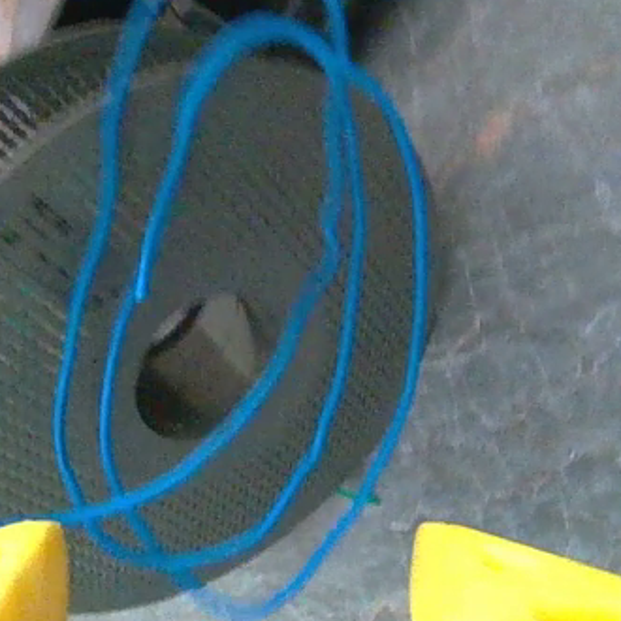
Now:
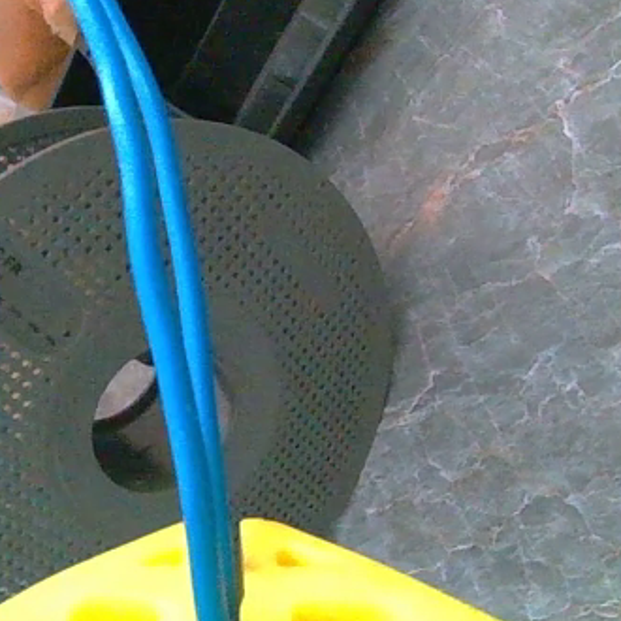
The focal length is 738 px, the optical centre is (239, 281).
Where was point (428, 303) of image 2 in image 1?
[478, 243]
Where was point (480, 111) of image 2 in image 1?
[552, 35]
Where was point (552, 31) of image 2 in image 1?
out of view
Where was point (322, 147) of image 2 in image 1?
[366, 60]
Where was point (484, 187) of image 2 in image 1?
[550, 121]
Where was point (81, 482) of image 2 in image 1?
[125, 434]
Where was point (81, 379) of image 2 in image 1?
[128, 335]
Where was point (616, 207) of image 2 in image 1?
out of view
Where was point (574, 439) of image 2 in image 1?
out of view
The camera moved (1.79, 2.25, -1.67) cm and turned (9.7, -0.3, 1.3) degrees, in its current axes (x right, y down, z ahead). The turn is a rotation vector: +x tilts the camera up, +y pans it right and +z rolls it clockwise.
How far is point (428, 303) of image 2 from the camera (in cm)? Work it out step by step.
Same point in image 1: (478, 243)
Lens distortion: small
Corrected for the turn = (478, 243) rotated by (-9.7, 0.3, -1.3) degrees = (484, 363)
Shift in y = 363 − 303 = 60 px
Pixels from centre = 363 − 281 = 82 px
Depth = (focal length × move down − pixels from centre × move ahead) / shift = (738 × 2.25 − 82 × (-1.67)) / 60 = (1660.5 − (-136.94)) / 60 = 1797.44 / 60 = 30.0 cm
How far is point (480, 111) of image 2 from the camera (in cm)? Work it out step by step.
Same point in image 1: (552, 35)
Lens distortion: small
Corrected for the turn = (552, 35) rotated by (-9.7, 0.3, -1.3) degrees = (540, 161)
Shift in x = 540 − 480 = 60 px
Pixels from centre = 540 − 239 = 301 px
Depth = (focal length × move right − pixels from centre × move ahead) / shift = (738 × 1.79 − 301 × (-1.67)) / 60 = (1321.02 − (-502.67)) / 60 = 1823.69 / 60 = 30.4 cm
